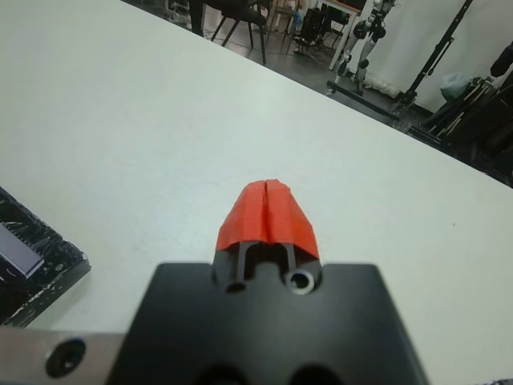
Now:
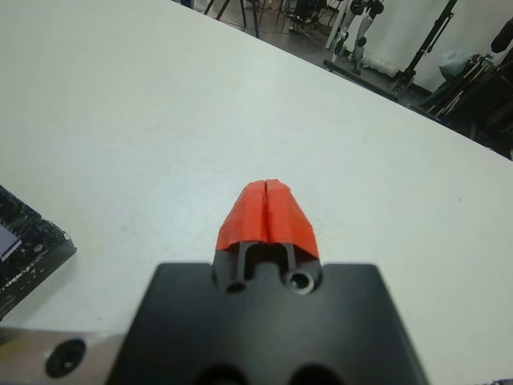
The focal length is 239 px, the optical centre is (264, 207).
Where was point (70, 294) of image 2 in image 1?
[84, 310]
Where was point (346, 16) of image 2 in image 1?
[350, 39]
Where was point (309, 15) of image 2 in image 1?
[314, 38]
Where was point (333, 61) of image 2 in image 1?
[336, 82]
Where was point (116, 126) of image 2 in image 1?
[130, 150]
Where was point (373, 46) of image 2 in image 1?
[376, 68]
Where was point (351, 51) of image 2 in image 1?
[354, 73]
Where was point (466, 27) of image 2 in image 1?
[467, 51]
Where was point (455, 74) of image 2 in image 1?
[456, 96]
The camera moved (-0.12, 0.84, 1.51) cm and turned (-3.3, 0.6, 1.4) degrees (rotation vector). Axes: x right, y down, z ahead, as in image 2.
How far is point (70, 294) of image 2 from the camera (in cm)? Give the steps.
Match in image 1: (84, 310)
Lens distortion: small
Without the rotation = (84, 310) rotated by (3.3, -0.6, -1.4) degrees = (87, 299)
Shift in x = 87 - 70 = 17 px
Pixels from centre = 87 - 264 = -177 px
Depth = (focal length * move right - pixels from centre * move ahead) / shift = (239 * (-0.12) - (-177) * 1.51) / 17 = (-28.68 - (-267.27)) / 17 = 238.59 / 17 = 14.0 cm
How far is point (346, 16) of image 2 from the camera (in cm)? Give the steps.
Match in image 1: (350, 39)
Lens distortion: small
Without the rotation = (350, 39) rotated by (3.3, -0.6, -1.4) degrees = (346, 16)
Shift in x = 346 - 346 = 0 px, too small to triangulate
Depth ~ 266.0 cm
